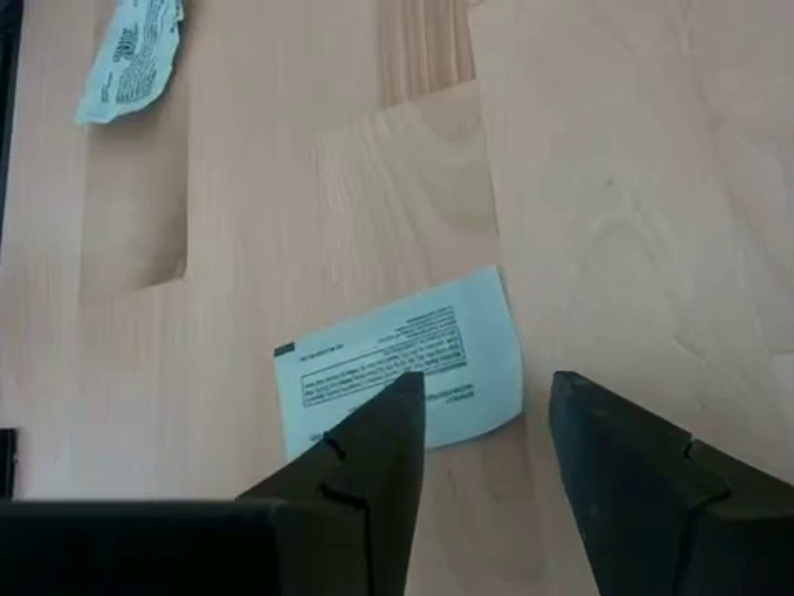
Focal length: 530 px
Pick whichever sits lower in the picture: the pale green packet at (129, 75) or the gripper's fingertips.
the gripper's fingertips
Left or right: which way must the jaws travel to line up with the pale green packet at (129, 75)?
left
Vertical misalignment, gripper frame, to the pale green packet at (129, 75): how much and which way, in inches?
up by 2.5
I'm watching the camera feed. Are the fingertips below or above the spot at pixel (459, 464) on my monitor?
above
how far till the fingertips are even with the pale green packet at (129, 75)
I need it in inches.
3.9
